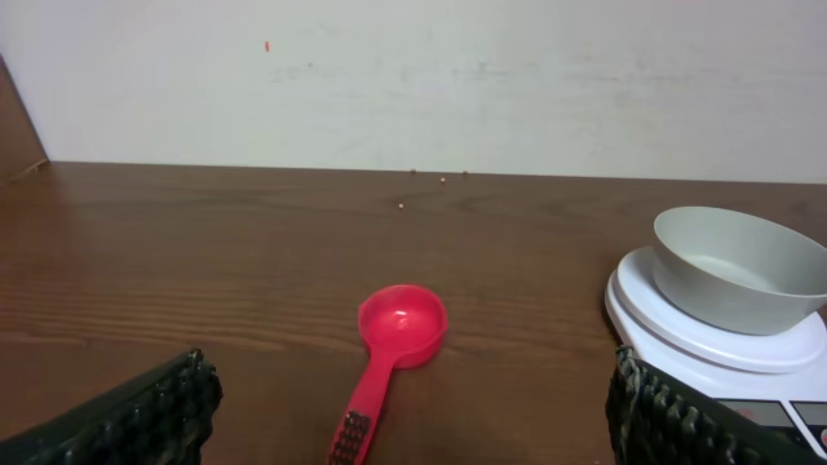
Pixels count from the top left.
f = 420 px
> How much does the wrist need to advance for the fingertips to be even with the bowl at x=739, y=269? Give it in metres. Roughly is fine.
0.23 m
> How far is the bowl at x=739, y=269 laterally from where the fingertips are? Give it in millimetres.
right: 271 mm
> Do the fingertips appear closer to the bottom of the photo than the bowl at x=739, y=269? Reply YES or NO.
YES
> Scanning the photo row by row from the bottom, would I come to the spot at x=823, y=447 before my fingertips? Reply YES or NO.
YES
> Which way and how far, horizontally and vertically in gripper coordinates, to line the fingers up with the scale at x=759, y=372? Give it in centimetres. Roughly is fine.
right: 23 cm, down: 13 cm
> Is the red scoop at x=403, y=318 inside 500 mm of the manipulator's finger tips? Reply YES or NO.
YES
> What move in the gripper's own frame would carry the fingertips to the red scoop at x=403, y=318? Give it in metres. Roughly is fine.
left: 0.01 m, down: 0.13 m, forward: 0.20 m
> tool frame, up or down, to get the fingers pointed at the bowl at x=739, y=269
down
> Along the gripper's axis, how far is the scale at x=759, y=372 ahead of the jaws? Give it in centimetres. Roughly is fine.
14 cm
